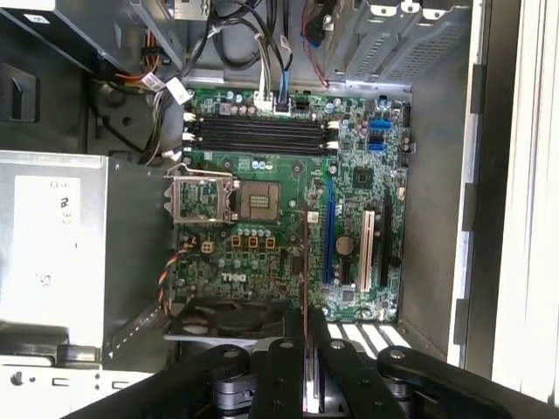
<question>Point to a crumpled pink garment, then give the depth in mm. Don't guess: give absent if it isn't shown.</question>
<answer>absent</answer>
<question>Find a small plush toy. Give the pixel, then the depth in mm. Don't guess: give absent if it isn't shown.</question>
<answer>absent</answer>
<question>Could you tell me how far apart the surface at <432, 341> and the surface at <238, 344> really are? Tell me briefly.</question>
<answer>About 182 millimeters.</answer>
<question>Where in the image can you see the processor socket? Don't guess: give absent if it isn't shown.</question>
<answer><253, 201></answer>
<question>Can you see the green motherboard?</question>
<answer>yes</answer>
